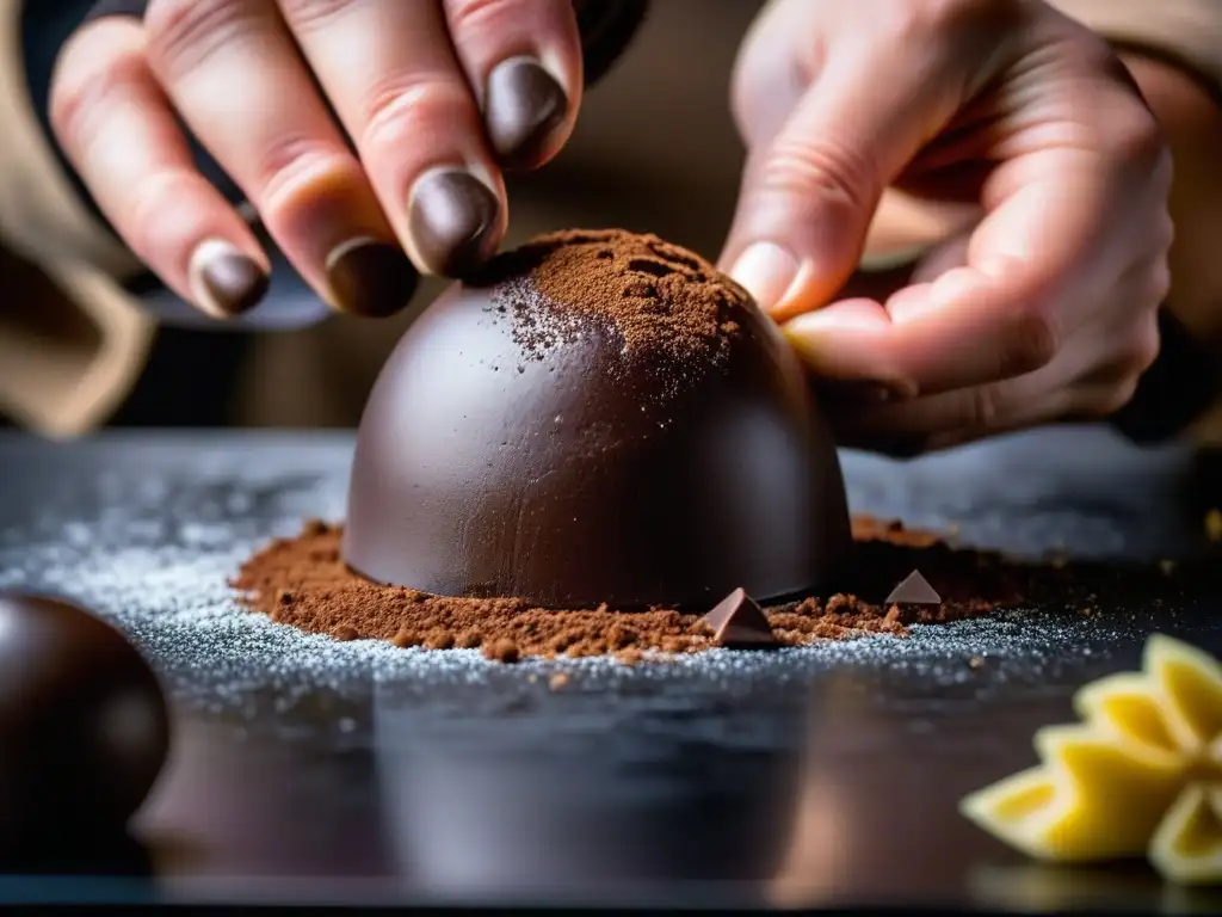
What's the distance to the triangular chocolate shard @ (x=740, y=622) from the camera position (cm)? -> 31.6 cm.
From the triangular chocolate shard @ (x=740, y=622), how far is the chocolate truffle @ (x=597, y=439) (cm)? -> 3.4 cm.
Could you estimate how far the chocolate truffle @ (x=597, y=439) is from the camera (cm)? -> 32.6 cm.
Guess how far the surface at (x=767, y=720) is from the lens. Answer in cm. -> 28.8 cm.
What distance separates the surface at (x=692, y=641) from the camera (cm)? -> 31.8 cm.
